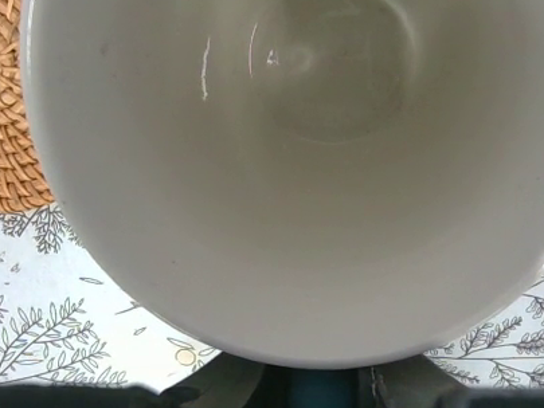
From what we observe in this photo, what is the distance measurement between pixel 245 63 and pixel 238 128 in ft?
0.079

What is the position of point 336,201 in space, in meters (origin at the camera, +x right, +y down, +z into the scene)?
(0.015, 0.000, 0.122)

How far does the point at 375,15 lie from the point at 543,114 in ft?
0.253

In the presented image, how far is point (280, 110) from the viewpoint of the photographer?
0.529 feet

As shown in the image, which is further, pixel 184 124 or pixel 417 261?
pixel 184 124

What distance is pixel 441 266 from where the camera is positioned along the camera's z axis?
9.0 cm

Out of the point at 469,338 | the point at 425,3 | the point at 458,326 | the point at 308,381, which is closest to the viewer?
the point at 458,326

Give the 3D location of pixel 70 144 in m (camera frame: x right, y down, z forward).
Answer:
(-0.033, -0.010, 0.091)

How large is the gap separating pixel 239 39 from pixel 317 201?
52 mm

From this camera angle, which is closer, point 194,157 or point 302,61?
point 194,157

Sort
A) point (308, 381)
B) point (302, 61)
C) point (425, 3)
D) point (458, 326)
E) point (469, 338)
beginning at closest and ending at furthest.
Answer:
point (458, 326), point (308, 381), point (425, 3), point (302, 61), point (469, 338)

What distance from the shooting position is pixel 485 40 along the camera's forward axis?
0.110 m

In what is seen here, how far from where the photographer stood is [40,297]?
207 mm

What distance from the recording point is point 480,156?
103mm

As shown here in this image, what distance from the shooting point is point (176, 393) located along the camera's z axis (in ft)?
0.243

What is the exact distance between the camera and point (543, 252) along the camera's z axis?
79 millimetres

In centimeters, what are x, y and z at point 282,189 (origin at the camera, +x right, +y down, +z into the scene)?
(0.3, -0.3, 12.8)

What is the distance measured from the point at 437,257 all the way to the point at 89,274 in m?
0.149

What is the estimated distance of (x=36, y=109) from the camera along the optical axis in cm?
8.8

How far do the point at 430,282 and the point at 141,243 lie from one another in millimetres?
51

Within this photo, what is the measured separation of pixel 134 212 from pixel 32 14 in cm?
3.5

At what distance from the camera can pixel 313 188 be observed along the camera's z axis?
131 millimetres

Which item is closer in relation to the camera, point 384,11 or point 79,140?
point 79,140
